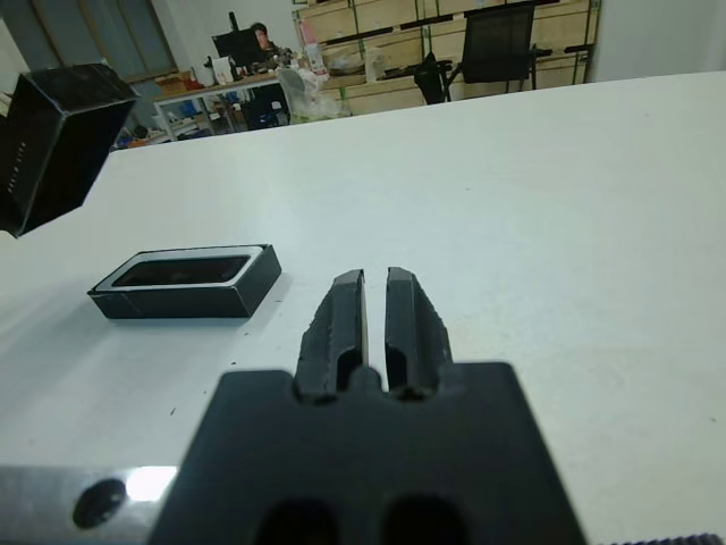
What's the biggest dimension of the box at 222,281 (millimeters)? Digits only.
117
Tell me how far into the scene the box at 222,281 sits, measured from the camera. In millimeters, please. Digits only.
199
